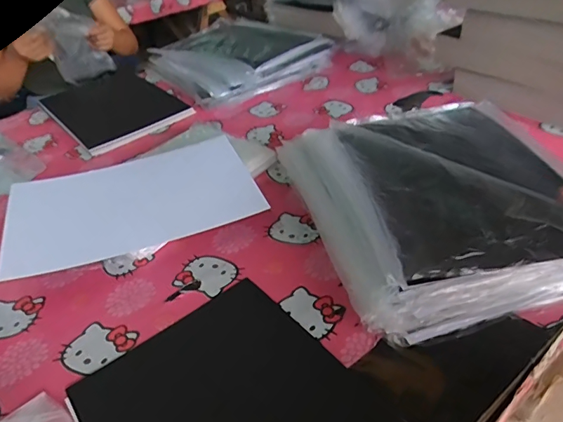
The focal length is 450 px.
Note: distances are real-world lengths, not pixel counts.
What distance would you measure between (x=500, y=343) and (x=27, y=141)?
106.5 centimetres

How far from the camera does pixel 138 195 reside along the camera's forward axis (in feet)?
2.367

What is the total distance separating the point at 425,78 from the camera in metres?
1.064

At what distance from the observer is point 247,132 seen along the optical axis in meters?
0.977

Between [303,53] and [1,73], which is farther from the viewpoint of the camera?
[1,73]

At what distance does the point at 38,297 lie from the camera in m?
0.643

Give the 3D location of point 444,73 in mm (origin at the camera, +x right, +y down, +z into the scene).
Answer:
(375, -317, 1039)

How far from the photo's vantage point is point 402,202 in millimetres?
577

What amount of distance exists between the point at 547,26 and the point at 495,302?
0.542m

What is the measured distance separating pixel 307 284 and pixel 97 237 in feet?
1.058

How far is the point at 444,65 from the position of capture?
1.064m

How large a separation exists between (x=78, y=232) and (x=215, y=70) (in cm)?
60.1

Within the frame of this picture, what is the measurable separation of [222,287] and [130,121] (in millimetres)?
1278

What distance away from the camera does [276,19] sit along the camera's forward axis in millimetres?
1340

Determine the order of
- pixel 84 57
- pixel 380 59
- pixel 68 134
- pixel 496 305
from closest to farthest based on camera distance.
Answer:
1. pixel 496 305
2. pixel 68 134
3. pixel 380 59
4. pixel 84 57

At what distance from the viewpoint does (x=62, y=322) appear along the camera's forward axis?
601 mm

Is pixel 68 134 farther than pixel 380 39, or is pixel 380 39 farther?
pixel 380 39

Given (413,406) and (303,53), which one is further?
(303,53)

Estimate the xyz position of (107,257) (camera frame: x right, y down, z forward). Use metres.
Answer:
(-0.258, 0.069, 0.670)

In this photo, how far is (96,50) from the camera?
4.407ft

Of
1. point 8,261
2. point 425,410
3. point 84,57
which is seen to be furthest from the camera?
point 84,57

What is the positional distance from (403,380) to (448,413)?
0.169 ft

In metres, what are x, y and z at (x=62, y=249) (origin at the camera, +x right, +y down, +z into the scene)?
(-0.315, 0.055, 0.652)
